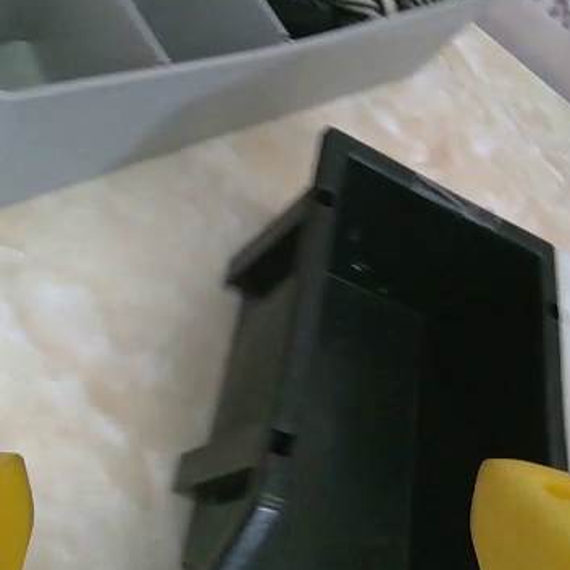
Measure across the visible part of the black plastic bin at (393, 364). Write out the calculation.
True span ≈ 12.9 cm
Opposite edges: (226, 377), (565, 463)
Span in pixels = √((565 - 226)² + (463 - 377)²) = 350 px
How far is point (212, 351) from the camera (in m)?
0.27
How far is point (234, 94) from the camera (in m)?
0.27
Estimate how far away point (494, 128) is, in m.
0.44
